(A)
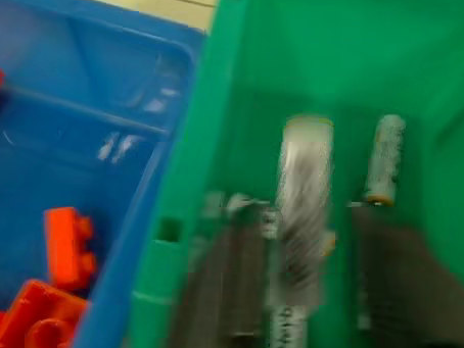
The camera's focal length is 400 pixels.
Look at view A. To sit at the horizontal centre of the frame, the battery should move left.
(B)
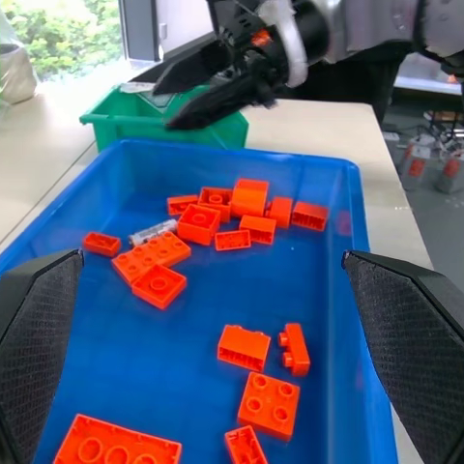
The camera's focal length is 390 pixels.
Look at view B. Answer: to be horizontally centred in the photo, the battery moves right.
